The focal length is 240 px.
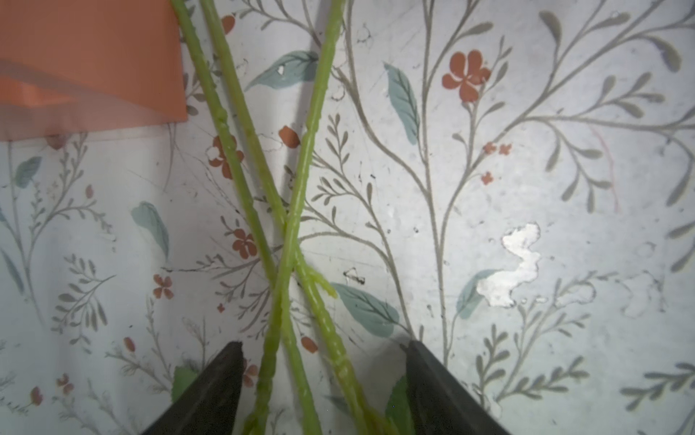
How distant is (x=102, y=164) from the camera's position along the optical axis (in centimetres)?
11.4

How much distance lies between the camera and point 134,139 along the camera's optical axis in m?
0.110

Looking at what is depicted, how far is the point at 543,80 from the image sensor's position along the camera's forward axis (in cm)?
7.9

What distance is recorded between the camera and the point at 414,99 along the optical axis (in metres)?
0.088

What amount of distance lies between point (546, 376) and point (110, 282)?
0.191 meters

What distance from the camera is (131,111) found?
0.092m

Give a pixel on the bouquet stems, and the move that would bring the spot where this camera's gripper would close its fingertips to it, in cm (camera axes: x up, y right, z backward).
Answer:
[292,241], offset (4.1, -1.6, -0.3)

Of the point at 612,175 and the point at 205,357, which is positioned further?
the point at 205,357

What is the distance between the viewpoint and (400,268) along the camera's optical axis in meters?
0.093

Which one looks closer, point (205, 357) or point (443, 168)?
point (443, 168)

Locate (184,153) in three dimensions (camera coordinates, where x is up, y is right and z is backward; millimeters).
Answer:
(25, -63, -106)

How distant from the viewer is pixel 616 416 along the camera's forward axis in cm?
8.4

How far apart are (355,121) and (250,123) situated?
4.2 cm

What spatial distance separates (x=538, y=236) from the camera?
84mm

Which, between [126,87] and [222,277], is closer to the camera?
[126,87]

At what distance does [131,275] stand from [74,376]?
7.3cm

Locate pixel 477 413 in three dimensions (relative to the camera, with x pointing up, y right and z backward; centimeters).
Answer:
(-4.6, 3.7, -6.1)

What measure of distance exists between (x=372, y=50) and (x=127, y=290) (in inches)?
5.90
